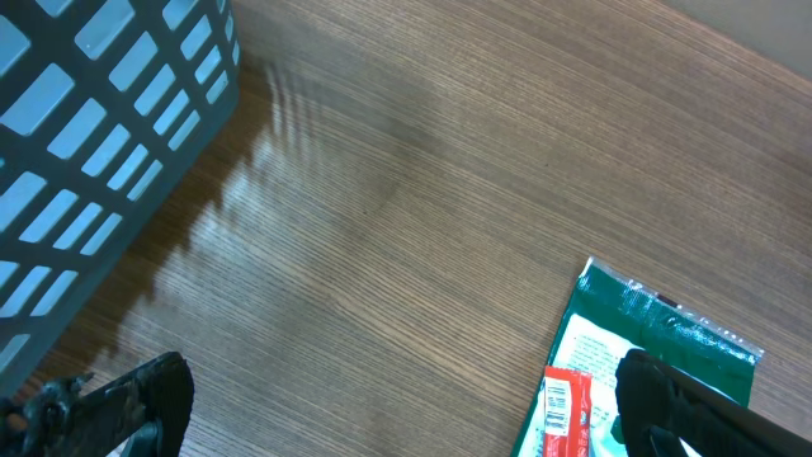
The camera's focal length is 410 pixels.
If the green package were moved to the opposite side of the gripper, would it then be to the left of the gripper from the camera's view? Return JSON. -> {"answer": "yes"}
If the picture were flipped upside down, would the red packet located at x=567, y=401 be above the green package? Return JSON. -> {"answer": "yes"}
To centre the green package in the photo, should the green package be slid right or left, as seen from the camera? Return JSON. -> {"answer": "left"}
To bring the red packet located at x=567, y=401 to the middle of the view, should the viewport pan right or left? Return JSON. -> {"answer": "right"}
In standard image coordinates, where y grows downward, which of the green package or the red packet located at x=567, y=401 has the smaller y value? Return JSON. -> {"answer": "the green package"}
